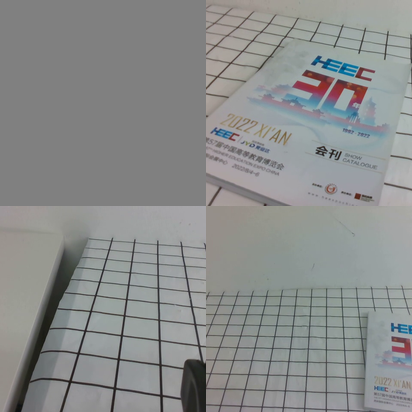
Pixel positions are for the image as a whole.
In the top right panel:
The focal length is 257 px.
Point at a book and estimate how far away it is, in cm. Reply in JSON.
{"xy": [313, 116], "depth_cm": 33.0}
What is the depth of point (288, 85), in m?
0.37
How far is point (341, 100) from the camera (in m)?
0.36
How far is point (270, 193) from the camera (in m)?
0.25
